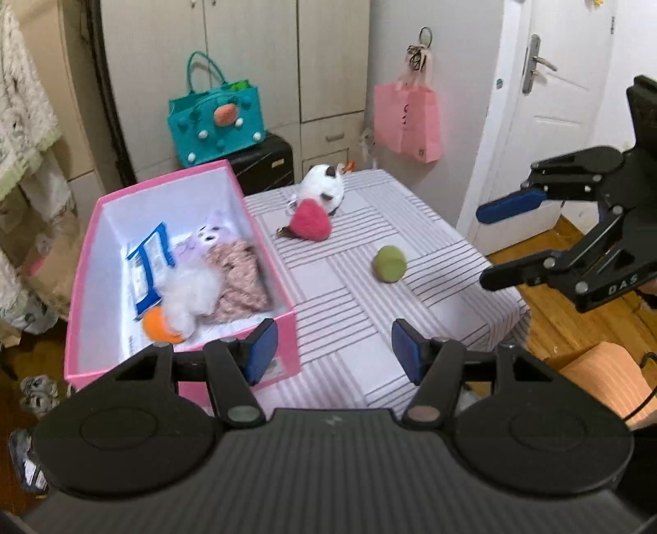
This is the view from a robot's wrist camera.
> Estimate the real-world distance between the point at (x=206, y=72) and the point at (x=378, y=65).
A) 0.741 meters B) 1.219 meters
A
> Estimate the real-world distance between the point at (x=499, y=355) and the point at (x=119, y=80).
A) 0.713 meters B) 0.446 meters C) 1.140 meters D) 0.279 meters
C
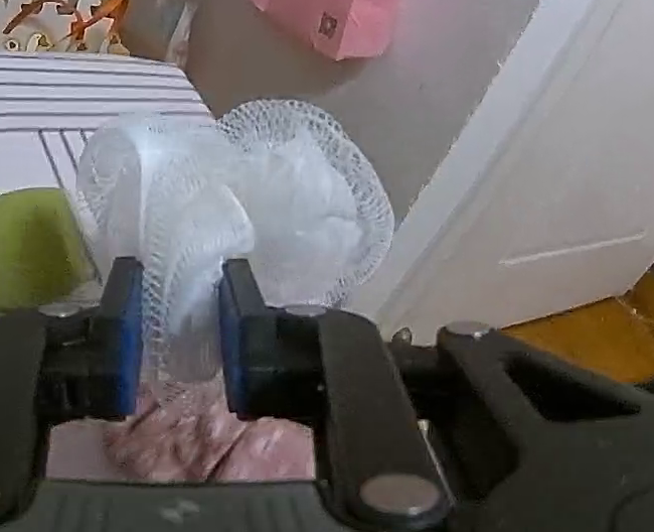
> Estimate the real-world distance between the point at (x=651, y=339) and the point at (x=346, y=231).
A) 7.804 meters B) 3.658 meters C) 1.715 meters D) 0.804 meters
C
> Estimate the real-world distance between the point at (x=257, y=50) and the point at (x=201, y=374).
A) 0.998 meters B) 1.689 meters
A
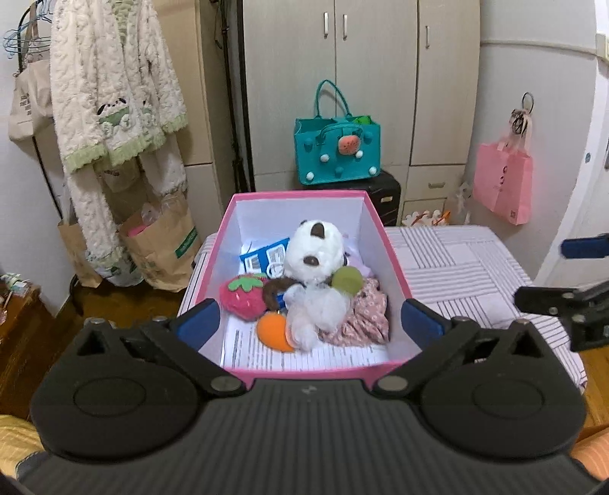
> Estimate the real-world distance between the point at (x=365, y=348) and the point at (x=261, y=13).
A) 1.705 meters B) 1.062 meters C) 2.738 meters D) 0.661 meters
B
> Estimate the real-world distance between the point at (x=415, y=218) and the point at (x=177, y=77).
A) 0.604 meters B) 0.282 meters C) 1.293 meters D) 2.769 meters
C
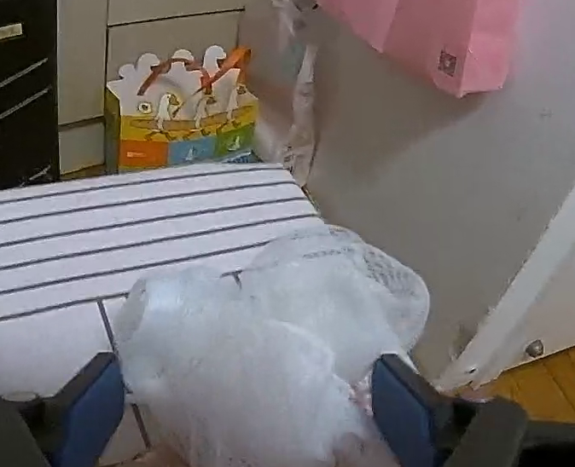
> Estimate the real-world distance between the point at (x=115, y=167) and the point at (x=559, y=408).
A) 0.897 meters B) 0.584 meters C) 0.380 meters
A
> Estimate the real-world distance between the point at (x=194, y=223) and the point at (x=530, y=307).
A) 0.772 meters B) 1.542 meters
A
